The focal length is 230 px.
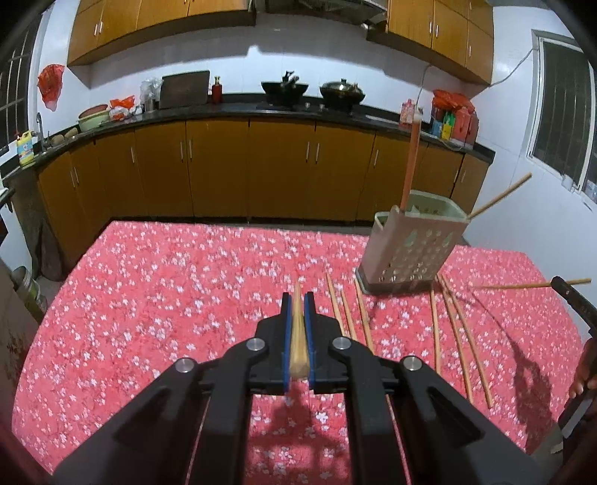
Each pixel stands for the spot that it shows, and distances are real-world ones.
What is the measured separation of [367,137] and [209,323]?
4.378 ft

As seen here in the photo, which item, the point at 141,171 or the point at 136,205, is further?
the point at 136,205

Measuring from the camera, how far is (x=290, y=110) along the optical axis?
3.828ft

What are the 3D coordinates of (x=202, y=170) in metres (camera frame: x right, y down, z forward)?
(-0.576, -0.443, 1.263)

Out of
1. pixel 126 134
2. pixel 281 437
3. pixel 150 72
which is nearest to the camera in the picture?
pixel 281 437

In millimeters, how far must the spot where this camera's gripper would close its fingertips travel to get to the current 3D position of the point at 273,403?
137

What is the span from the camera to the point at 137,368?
181mm

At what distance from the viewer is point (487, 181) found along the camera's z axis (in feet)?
4.606

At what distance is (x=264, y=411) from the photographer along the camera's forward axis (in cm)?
17.8

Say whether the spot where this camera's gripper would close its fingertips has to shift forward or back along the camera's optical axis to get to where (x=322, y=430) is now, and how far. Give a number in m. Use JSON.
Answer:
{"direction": "forward", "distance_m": 0.036}

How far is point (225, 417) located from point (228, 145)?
135.2cm

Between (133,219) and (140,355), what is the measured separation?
5.381ft

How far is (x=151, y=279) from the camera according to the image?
28.6cm

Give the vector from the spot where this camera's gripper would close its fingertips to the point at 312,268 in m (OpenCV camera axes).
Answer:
(0.023, 0.003, 0.221)

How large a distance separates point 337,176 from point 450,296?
117.4 cm

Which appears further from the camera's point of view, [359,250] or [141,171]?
[141,171]

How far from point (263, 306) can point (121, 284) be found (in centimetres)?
22.3

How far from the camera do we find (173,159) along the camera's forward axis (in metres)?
1.186

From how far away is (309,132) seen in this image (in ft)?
3.928

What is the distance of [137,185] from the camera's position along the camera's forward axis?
1246 mm

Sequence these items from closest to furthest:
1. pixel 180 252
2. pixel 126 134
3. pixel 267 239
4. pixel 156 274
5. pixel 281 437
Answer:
pixel 281 437 < pixel 156 274 < pixel 180 252 < pixel 267 239 < pixel 126 134

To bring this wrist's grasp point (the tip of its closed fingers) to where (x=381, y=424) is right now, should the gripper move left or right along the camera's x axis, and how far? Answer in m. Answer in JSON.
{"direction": "right", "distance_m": 0.022}

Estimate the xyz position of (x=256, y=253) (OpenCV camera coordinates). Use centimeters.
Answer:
(-6.5, 1.6, 36.3)

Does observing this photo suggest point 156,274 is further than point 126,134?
No

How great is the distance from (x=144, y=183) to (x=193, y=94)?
0.781 metres

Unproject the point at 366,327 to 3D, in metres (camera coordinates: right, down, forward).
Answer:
(0.088, 0.105, 0.268)

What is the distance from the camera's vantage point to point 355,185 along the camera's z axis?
4.707 ft
